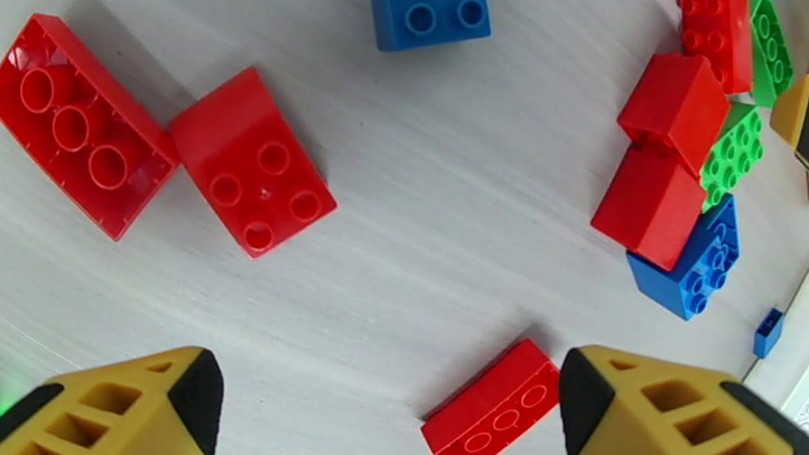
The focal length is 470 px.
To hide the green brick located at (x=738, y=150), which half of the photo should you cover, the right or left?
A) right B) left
A)
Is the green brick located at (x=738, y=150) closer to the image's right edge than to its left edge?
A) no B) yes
B)
